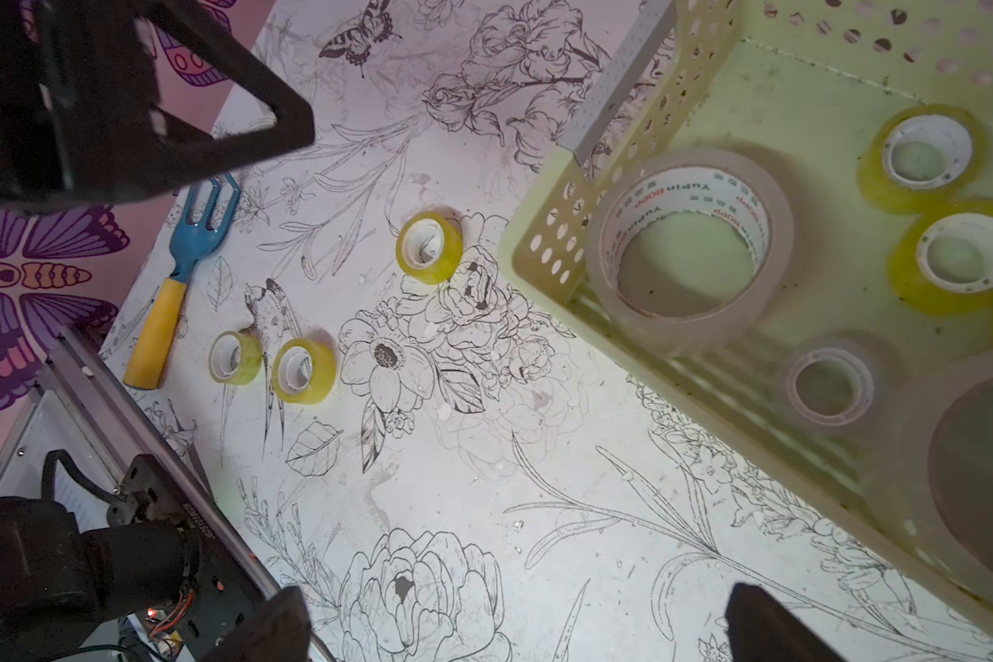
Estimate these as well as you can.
Q1. How wide is the small yellowish roll at pixel <303, 373>, so I know how far to open the claw? Tell me briefly.
A1. Looks like 2.0 inches.

Q2. Depth reading at the small yellowish roll at pixel <303, 373>? Answer in a sentence.
A2. The camera is 14.0 inches from the small yellowish roll at pixel <303, 373>.

Q3. What distance separates the small yellow tape roll at pixel <936, 126> from the camera? Tell me briefly.
A3. Depth: 8.5 inches.

